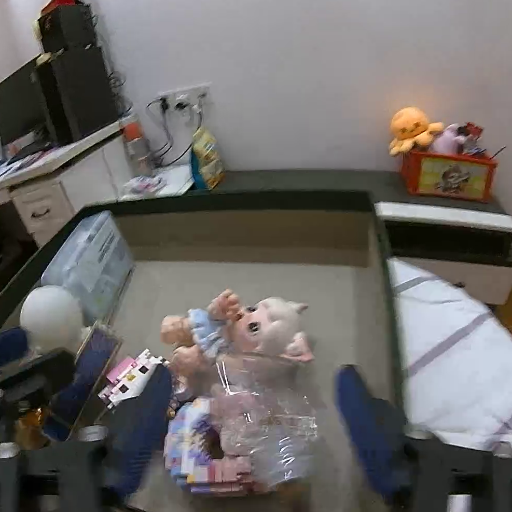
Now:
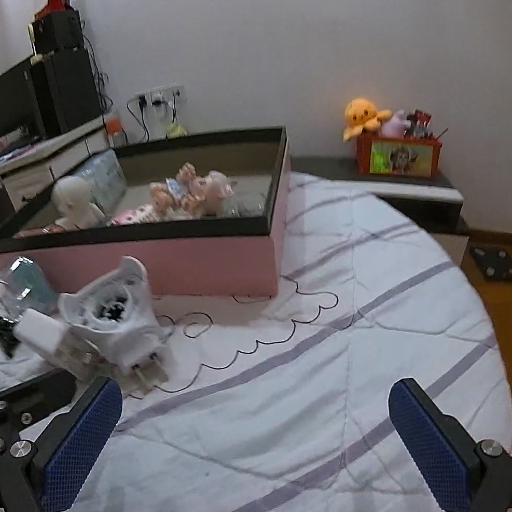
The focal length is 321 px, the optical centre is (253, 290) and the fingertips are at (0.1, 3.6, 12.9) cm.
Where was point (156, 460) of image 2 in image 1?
out of view
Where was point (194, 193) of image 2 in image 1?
[240, 346]
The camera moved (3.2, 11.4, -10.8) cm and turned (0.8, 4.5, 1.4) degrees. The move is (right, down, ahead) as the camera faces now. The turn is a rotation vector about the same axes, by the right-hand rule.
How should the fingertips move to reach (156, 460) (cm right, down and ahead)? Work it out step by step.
Match in image 1: out of view, so can't triangulate
Depth: about 12.7 cm
Right of the camera: about -4.4 cm
Down from the camera: about 7.7 cm
From the fingertips = (right, down, depth) - fingertips = (-4.4, 7.7, 12.7) - (0.1, 3.6, 12.9) = (-4.5, 4.1, -0.2) cm
Between the fingers? no
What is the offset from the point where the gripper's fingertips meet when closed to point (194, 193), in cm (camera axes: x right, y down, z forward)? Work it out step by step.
Match in image 1: (240, 346)
Lens distortion: small
With the camera's turn undone = (240, 346) rotated by (-0.8, -4.5, -1.4) degrees = (216, 352)
Shift in y = 352 - 193 = 159 px
Pixels from centre = 352 - 290 = 62 px
Depth = (focal length * move down - pixels from centre * move ahead) / shift = (321 * 11.4 - 62 * (-10.8)) / 159 = (3659.4 - (-669.6)) / 159 = 4329 / 159 = 27.2 cm
Right of the camera: about -5.2 cm
Down from the camera: about -8.6 cm
From the fingertips = (right, down, depth) - fingertips = (-5.2, -8.6, 27.2) - (0.1, 3.6, 12.9) = (-5.3, -12.2, 14.3) cm
Between the fingers? no
